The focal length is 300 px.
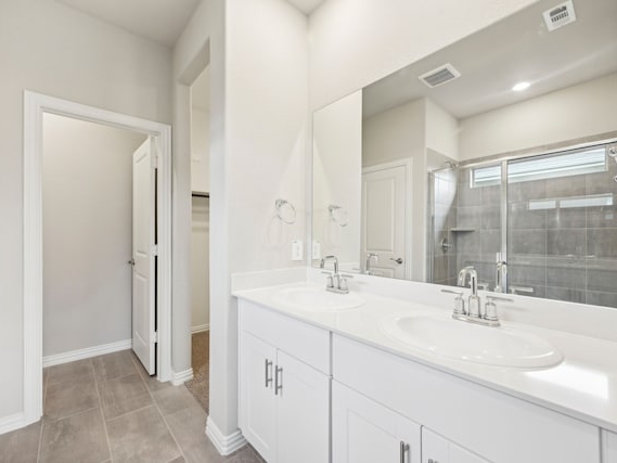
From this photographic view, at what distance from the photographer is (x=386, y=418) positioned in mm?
882

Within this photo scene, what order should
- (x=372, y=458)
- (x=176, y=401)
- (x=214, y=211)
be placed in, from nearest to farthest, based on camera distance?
1. (x=372, y=458)
2. (x=214, y=211)
3. (x=176, y=401)

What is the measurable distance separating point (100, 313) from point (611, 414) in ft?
11.0

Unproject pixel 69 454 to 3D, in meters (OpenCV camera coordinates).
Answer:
(-1.24, 1.16, 1.52)

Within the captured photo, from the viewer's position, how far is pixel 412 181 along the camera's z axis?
1450 millimetres

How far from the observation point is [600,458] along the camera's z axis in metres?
0.55

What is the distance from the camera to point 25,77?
1.80 m

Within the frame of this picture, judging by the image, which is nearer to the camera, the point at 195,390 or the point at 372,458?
the point at 372,458

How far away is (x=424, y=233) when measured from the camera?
1398 mm

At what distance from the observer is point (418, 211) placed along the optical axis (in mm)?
1421

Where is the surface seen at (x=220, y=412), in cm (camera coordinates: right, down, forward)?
(-48, 99, 161)

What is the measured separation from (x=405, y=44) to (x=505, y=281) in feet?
3.87

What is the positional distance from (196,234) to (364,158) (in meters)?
2.30

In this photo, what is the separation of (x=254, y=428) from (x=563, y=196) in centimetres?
163

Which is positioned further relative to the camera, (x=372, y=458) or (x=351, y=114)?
(x=351, y=114)

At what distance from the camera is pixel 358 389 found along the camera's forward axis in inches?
37.9

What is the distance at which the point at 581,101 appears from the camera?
999 mm

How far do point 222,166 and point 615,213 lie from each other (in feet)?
5.20

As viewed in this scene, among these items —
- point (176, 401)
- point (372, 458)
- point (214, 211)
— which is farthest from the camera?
point (176, 401)

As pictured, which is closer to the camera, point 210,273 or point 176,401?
point 210,273

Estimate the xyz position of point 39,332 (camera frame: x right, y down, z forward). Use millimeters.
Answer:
(-1669, 626, 1821)

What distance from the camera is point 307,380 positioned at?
1148 mm

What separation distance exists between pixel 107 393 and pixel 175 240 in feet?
3.85
